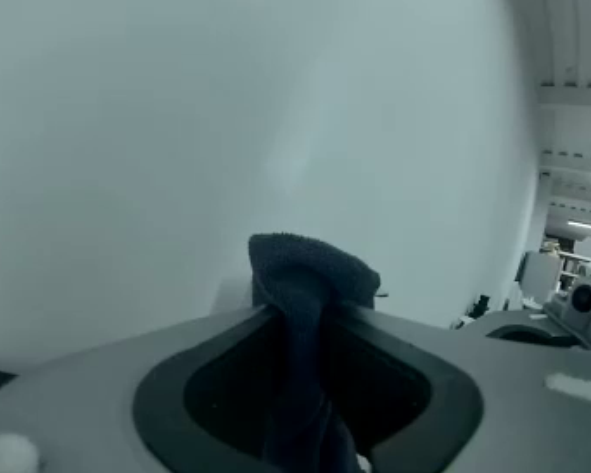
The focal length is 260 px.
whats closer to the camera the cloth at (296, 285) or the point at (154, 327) The cloth at (296, 285), by the look of it.
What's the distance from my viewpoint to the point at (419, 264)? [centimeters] It's about 53.0 centimeters away.
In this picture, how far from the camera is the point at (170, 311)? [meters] Approximately 0.224 meters.
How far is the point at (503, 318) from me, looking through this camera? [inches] It's 6.4 inches away.
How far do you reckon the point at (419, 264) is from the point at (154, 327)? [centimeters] Around 49.5 centimeters, point to point.
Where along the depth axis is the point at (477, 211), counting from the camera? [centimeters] Its depth is about 76.3 centimeters.
